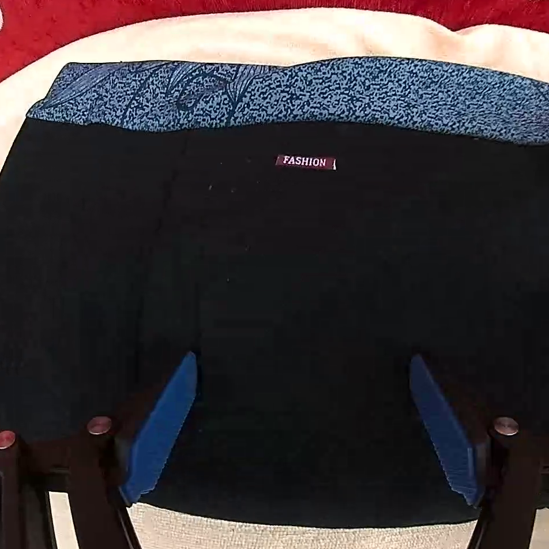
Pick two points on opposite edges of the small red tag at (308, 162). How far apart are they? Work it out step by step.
True size ≈ 2.5 cm
Edge pixels: (275, 161), (335, 164)
Size in pixels = √((335 - 275)² + (164 - 161)²) = 60 px
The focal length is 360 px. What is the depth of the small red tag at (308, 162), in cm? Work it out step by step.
Depth = focal length × true size / size in pixels = 360 × 2.5 / 60 = 15.0 cm
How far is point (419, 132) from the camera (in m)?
0.148
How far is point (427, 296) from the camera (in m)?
0.128
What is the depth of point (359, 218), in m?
0.138
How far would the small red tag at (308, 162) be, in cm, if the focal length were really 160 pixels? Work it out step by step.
Depth = focal length × true size / size in pixels = 160 × 2.5 / 60 = 6.7 cm
